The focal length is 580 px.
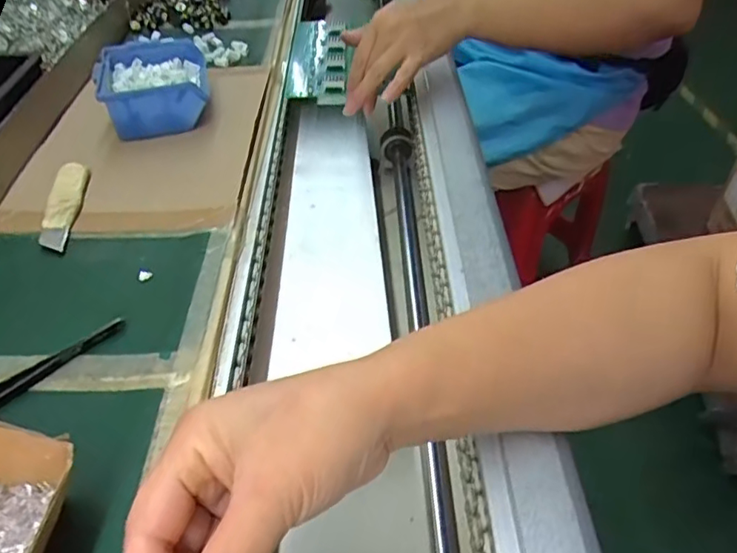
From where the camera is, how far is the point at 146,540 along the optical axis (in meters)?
0.209

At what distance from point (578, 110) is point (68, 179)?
2.326ft

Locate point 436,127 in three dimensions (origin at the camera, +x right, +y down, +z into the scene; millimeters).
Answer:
(66, -144, 558)

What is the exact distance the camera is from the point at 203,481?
224mm

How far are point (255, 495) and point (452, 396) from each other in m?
0.094

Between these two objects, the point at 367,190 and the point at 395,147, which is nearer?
the point at 367,190

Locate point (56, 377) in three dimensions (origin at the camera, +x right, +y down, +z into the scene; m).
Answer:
(-0.183, 0.059, 0.337)

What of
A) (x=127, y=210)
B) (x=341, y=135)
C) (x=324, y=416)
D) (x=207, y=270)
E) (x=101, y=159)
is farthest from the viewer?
(x=341, y=135)

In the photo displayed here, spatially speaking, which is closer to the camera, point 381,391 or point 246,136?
point 381,391

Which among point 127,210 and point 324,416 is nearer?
point 324,416

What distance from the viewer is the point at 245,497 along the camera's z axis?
0.210m

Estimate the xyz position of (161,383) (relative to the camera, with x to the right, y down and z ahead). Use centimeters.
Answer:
(-11.9, 6.1, 33.0)

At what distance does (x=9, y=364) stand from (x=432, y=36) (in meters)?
0.642

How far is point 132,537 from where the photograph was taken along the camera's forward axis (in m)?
0.208

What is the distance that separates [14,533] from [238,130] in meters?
0.382

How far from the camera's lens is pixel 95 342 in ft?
1.160

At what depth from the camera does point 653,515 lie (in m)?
1.084

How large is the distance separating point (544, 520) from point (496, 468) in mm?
34

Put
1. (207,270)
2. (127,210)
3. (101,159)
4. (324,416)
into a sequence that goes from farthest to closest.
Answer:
(101,159) > (127,210) > (207,270) > (324,416)

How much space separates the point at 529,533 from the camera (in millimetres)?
271

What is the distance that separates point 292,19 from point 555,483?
2.354ft

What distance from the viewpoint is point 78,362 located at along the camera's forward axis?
1.133 ft

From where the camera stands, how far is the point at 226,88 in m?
0.611
